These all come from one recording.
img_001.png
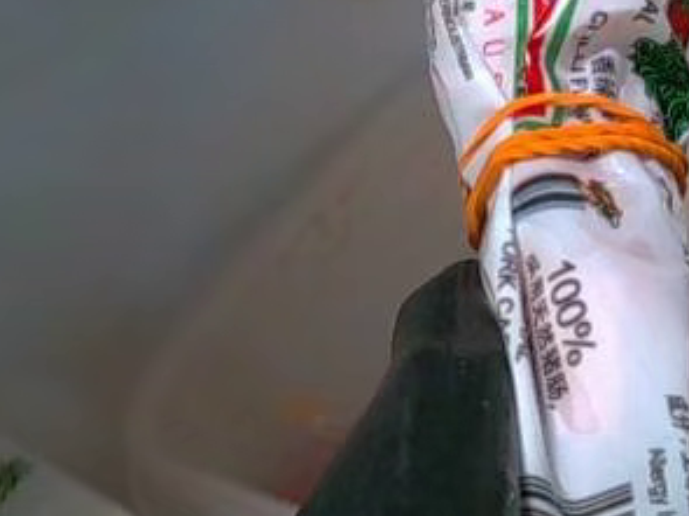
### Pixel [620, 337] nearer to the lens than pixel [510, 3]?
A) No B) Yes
B)

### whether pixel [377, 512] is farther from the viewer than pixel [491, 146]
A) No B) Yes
A)

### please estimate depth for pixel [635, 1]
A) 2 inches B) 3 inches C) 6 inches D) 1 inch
B)

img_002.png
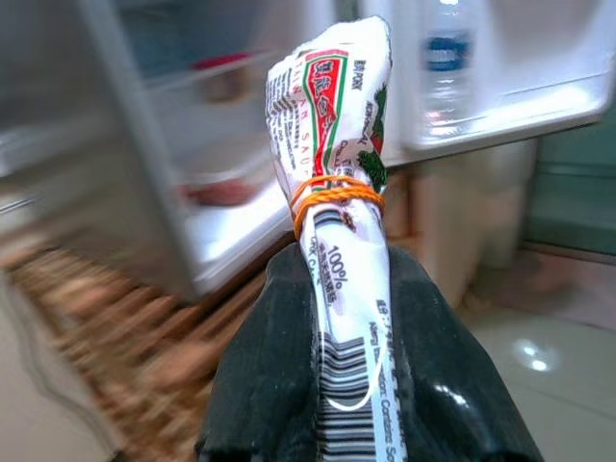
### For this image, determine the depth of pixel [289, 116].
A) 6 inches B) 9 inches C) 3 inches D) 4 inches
D)

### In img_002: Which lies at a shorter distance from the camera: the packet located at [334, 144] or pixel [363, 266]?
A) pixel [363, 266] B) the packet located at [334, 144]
A)

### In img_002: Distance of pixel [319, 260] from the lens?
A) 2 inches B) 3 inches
B)

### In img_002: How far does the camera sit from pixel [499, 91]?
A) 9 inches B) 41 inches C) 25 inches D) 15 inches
C)

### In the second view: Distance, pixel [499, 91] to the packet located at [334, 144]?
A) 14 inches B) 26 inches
B)

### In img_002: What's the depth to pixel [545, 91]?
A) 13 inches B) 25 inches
B)

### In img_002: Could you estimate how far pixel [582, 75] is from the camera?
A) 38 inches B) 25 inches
B)

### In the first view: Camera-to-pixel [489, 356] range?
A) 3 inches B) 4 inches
A)

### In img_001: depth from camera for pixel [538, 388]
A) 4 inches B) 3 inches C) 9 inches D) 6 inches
B)

